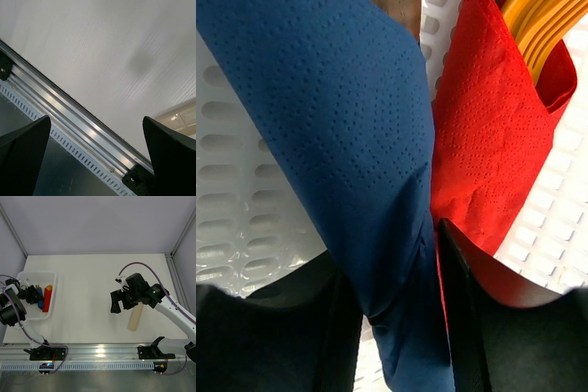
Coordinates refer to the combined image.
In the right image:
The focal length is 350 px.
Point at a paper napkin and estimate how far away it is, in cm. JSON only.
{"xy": [329, 116], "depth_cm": 7.5}
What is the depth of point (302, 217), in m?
0.126
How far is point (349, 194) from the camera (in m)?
0.084
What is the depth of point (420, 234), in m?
0.101
